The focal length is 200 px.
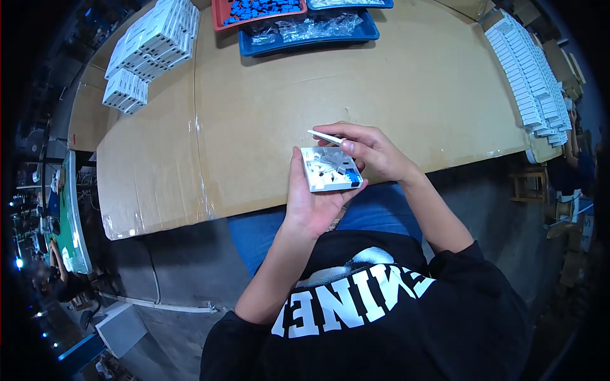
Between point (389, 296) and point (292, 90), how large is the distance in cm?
45.4

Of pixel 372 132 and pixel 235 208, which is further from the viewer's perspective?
pixel 235 208

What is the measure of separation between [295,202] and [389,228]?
0.260 m

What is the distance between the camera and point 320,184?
296 millimetres

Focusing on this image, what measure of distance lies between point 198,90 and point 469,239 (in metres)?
0.735

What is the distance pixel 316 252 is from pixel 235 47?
573 mm

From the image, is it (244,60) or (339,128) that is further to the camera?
(244,60)

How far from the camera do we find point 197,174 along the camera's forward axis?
41.9cm

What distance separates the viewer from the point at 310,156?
335mm

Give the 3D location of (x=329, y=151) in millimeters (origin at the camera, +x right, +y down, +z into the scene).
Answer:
(34, -78, 338)

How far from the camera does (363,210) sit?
47.9 centimetres

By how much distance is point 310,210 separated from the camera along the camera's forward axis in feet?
0.957

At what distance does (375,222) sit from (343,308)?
0.232 m

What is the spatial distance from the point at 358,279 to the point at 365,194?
25.7 centimetres

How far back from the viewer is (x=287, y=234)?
29.1 centimetres

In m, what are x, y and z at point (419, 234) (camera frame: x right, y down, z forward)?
(0.271, 0.096, 0.424)

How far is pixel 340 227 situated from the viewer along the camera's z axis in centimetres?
48.6

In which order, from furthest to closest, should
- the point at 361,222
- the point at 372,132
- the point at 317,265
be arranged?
the point at 361,222, the point at 317,265, the point at 372,132

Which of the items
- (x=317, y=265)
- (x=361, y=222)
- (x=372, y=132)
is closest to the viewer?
(x=372, y=132)

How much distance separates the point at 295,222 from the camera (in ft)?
0.940

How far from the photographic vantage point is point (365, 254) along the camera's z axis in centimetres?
38.7

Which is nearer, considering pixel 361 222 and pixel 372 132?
pixel 372 132

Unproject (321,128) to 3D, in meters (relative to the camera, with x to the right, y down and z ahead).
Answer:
(0.018, -0.107, 0.297)
